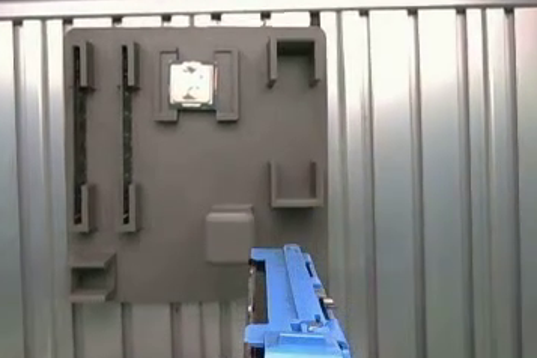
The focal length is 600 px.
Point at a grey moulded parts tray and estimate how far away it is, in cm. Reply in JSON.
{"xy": [197, 124], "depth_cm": 47.0}
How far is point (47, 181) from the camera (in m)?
0.48
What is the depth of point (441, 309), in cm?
48.6
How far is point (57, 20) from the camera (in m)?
0.48
